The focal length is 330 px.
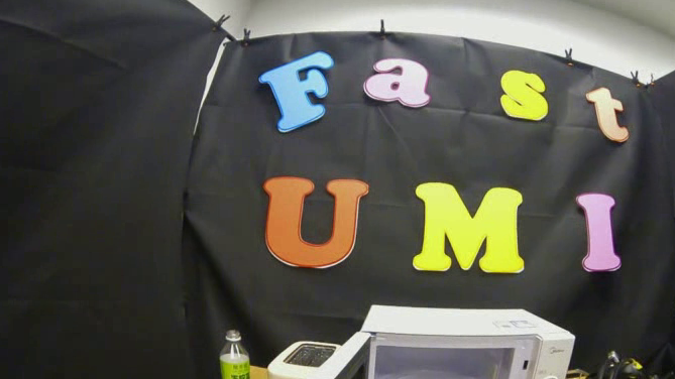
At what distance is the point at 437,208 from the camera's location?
2.885 feet

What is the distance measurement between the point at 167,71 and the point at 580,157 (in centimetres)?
138.8

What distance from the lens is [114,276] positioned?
2.278ft

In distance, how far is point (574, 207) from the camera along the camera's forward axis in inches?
31.85

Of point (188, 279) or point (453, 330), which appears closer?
point (453, 330)

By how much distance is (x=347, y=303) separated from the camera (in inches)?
32.66

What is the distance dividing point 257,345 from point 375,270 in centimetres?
44.4

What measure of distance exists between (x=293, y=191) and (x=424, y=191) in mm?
378

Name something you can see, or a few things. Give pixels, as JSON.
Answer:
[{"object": "microwave", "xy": [475, 365]}]

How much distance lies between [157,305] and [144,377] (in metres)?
0.257

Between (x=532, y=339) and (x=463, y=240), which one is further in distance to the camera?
(x=463, y=240)

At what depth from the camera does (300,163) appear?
966mm

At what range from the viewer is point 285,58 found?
107.6 centimetres

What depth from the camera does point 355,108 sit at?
990 millimetres

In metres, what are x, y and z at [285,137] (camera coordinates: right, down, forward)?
(-0.164, -0.188, 0.993)

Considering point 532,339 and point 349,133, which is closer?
point 532,339

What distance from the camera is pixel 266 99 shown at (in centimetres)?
103.9

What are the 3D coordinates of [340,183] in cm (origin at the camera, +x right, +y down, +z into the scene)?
(0.8, -1.9, 93.0)
